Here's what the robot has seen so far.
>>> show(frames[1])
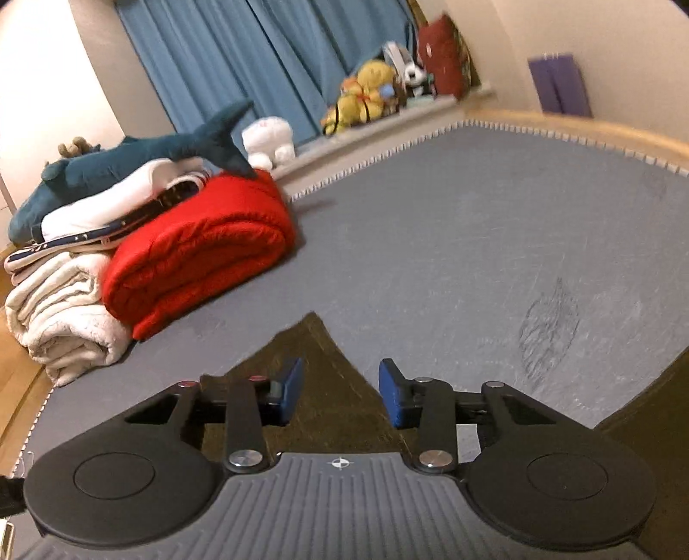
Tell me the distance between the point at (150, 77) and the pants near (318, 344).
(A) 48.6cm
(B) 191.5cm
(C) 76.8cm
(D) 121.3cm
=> B
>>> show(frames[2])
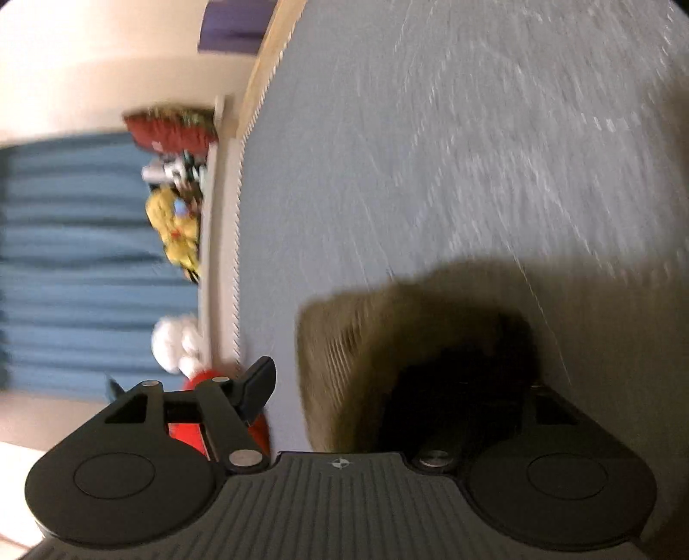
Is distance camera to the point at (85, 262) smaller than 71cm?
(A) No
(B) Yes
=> A
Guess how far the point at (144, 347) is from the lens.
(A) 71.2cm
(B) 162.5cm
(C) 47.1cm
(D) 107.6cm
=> B
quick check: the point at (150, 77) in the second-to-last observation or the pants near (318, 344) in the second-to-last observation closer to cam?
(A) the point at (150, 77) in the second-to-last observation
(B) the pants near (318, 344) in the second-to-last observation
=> B
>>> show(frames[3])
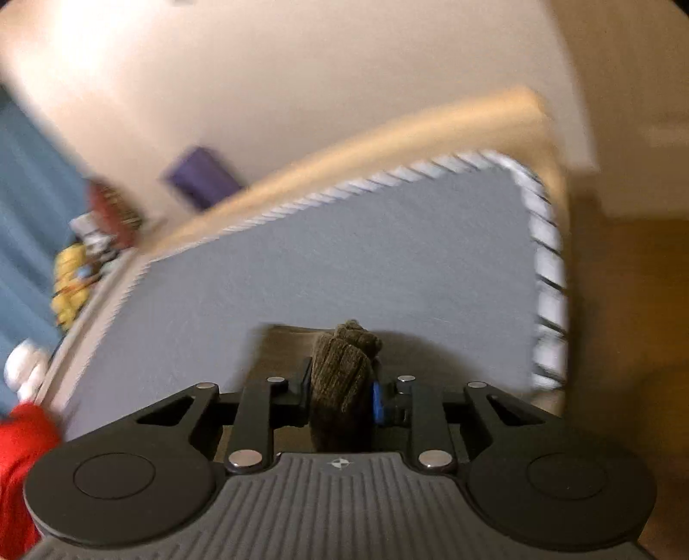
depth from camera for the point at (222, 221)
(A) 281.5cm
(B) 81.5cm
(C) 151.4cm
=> B
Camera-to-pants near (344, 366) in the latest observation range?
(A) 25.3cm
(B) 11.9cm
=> B
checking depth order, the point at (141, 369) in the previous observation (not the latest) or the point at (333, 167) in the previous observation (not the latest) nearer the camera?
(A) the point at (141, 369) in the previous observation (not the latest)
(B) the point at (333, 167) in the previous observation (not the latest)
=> B
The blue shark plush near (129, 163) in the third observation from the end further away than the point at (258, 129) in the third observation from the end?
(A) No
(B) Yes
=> A
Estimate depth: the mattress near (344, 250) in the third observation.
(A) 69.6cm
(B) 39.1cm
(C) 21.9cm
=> B
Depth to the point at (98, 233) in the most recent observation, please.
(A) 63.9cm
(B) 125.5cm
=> B
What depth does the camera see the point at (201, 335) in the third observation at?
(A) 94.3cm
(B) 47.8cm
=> B
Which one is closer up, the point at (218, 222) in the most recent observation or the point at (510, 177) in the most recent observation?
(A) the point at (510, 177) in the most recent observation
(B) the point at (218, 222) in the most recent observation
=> A
